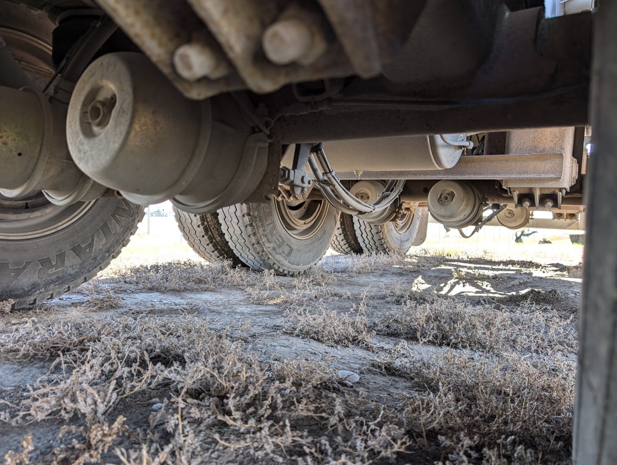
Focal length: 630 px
Q1. How far do you reckon the coiled air line near (346, 196) is from the truck tire near (279, 234)? (in feet)
A1. 4.0

Q2. distance camera the truck tire near (279, 234)
(in feet)
A2. 13.4

